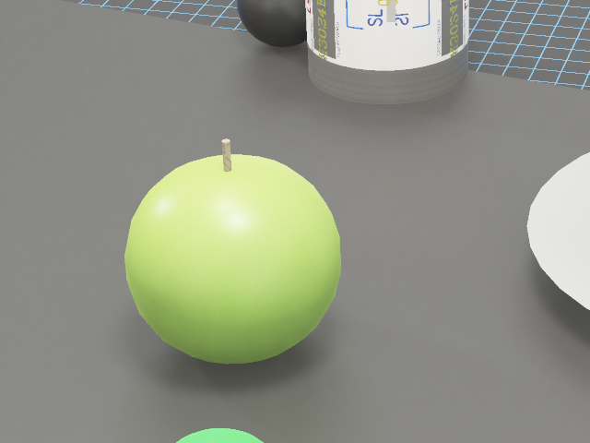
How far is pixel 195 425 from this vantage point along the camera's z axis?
59.5 centimetres

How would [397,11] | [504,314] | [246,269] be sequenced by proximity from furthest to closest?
[397,11]
[504,314]
[246,269]

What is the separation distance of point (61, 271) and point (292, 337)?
112mm

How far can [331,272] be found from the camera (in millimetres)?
606

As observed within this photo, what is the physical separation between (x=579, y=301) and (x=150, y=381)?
0.138 meters

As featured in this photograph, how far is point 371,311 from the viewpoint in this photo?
649 millimetres

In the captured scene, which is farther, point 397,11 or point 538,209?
point 397,11

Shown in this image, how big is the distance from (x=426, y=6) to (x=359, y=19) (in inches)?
1.05

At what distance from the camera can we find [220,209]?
59.1cm

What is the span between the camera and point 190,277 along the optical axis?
0.589 meters

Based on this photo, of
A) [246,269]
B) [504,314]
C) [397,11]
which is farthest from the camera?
[397,11]

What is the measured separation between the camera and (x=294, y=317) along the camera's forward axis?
598 millimetres

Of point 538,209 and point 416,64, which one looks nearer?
point 538,209

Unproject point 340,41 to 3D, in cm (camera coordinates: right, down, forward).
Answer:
(1.8, -7.2, 78.0)

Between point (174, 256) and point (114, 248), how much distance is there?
10.5 centimetres

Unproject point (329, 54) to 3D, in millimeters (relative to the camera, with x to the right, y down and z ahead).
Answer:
(14, -67, 787)

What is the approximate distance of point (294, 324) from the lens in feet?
1.970

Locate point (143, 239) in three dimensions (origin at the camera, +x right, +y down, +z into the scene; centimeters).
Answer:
(-4.7, 0.6, 60.1)

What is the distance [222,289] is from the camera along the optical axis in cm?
58.7

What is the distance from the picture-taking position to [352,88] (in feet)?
2.582

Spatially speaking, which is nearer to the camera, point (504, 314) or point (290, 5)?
point (504, 314)

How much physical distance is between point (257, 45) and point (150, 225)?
0.841 ft

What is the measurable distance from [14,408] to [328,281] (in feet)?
0.347
